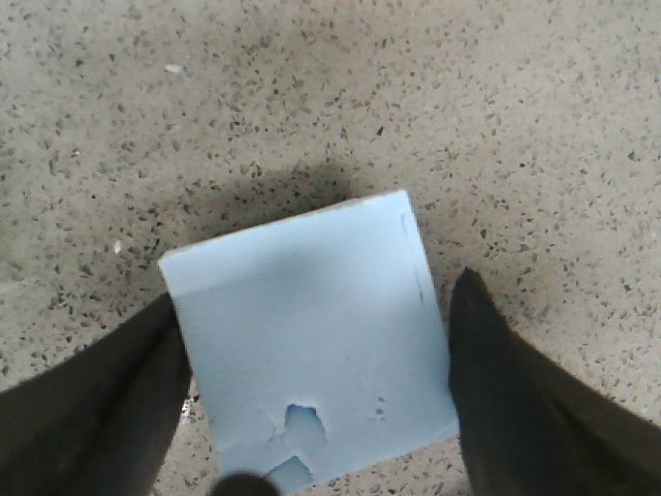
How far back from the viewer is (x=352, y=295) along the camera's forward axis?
11.8 centimetres

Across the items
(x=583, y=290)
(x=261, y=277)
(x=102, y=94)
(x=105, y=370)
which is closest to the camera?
(x=105, y=370)

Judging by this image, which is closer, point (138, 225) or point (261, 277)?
point (261, 277)

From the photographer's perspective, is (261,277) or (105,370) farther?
(261,277)

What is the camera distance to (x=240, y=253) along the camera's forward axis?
11.4 centimetres

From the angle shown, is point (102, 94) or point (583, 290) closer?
point (102, 94)

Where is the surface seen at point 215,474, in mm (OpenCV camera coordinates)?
(-39, 83, 170)

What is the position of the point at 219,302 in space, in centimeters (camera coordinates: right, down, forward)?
(-2.5, 1.7, 11.3)

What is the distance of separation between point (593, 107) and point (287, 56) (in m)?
0.12

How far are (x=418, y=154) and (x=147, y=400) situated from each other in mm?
125

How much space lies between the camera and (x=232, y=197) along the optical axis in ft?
0.57

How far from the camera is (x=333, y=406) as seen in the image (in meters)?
0.12

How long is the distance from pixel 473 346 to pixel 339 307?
0.03 meters

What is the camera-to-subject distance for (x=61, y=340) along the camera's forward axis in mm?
163

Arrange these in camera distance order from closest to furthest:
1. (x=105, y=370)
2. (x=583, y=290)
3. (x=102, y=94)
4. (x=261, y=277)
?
(x=105, y=370) → (x=261, y=277) → (x=102, y=94) → (x=583, y=290)

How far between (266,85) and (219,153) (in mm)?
29

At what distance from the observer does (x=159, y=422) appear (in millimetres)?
100

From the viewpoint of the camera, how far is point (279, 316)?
0.12 m

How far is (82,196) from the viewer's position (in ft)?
0.54

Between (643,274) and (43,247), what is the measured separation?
21.4 cm

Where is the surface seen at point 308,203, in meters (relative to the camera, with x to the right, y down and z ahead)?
(-0.008, -0.008, 0.177)

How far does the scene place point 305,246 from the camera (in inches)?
4.57
